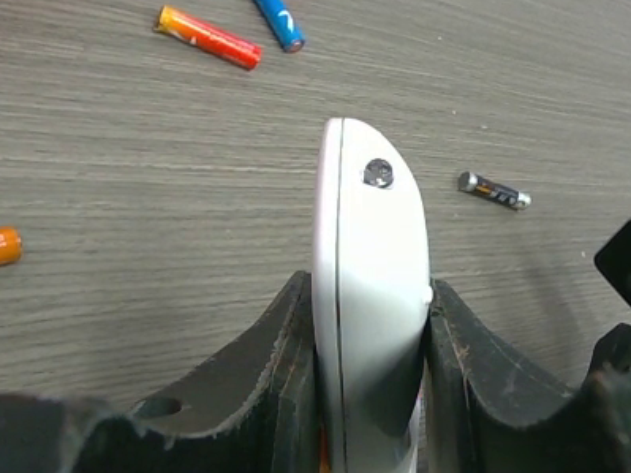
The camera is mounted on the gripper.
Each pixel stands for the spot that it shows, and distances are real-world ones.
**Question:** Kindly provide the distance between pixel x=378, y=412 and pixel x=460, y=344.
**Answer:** distance from pixel x=378, y=412 to pixel x=460, y=344 is roughly 22 mm

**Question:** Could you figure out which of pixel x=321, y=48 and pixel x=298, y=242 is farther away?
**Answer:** Comparing pixel x=298, y=242 and pixel x=321, y=48, the more distant object is pixel x=321, y=48.

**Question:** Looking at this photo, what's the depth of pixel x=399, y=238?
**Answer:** The camera depth at pixel x=399, y=238 is 103 mm.

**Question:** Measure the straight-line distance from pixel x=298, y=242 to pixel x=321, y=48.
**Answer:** Measured in 3D, the distance from pixel x=298, y=242 to pixel x=321, y=48 is 113 mm.

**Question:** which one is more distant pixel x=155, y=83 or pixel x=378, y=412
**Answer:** Between pixel x=155, y=83 and pixel x=378, y=412, the greater distance from the camera belongs to pixel x=155, y=83.

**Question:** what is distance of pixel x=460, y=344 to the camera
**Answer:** Along the camera's viewing axis, pixel x=460, y=344 is 101 mm out.

